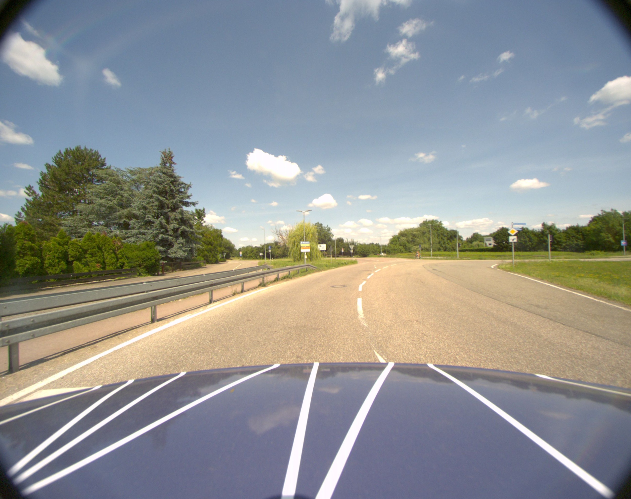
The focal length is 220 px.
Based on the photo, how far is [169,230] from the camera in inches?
980

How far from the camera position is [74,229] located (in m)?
28.0

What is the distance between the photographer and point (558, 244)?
226ft

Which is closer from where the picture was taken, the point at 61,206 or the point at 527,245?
the point at 61,206

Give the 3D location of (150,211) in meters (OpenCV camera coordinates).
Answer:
(-18.16, -4.46, 24.23)

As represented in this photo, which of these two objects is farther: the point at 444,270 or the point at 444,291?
the point at 444,270

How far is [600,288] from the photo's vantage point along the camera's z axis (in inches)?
355

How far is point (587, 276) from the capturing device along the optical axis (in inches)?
531

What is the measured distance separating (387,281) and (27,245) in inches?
685

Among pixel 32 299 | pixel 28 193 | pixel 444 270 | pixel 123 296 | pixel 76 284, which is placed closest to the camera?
pixel 123 296

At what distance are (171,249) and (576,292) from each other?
3007 centimetres

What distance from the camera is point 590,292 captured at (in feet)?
25.9

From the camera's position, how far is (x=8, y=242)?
876cm

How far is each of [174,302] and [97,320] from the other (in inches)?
62.1

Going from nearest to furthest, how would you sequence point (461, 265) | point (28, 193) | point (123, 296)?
point (123, 296)
point (461, 265)
point (28, 193)

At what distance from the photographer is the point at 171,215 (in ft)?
83.2

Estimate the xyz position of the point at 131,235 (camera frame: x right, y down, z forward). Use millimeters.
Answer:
(-23146, -2033, 27607)

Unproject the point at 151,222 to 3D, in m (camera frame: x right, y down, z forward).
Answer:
(-18.75, -3.38, 25.13)

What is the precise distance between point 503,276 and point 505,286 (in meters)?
4.82

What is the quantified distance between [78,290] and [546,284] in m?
22.3

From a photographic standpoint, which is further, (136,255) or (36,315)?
(136,255)

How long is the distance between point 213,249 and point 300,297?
4604 cm

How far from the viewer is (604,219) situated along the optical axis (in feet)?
154
